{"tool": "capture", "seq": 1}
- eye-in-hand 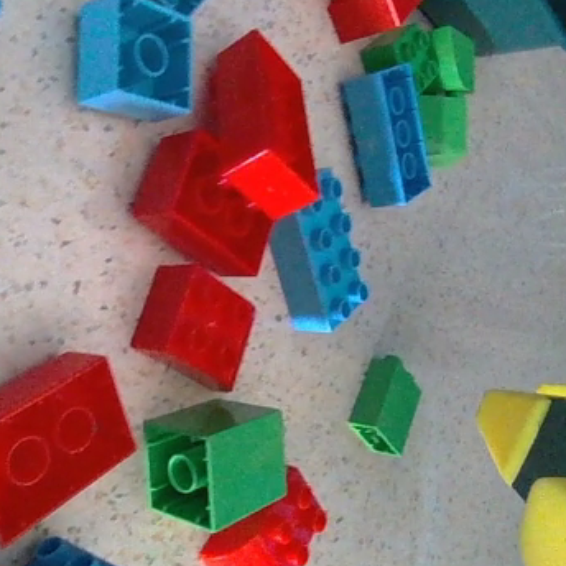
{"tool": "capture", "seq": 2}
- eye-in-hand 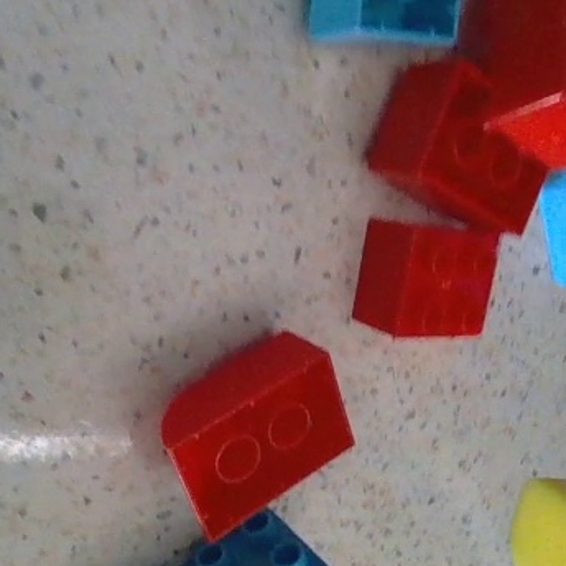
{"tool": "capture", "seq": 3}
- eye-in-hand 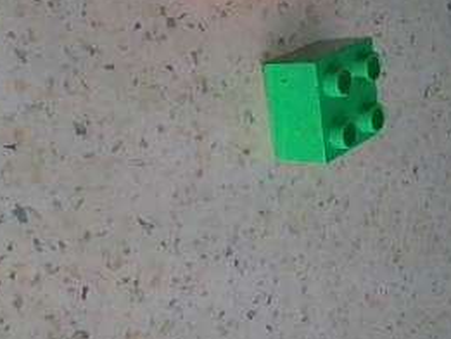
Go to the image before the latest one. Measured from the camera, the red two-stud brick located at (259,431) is 16.0 centimeters away.
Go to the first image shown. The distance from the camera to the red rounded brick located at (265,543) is 24.1 centimeters.
